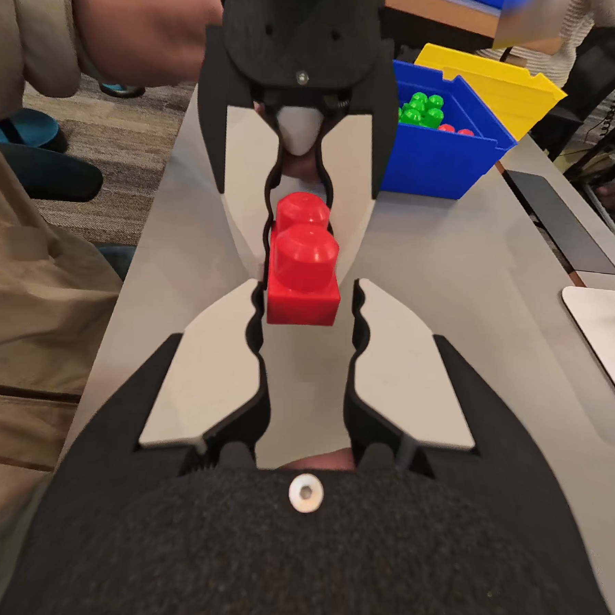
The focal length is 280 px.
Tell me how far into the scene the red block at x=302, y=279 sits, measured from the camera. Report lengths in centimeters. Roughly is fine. Close to 11 centimeters.
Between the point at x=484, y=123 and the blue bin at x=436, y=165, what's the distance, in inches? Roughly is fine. Estimated: 5 inches.
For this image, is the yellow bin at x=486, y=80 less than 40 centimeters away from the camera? No.
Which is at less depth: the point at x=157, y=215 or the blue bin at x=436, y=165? The point at x=157, y=215, by the look of it.
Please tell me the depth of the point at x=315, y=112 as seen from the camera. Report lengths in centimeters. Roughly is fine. It's roughly 16 centimeters from the lens.
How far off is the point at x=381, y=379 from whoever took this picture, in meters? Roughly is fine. 0.08 meters or so.
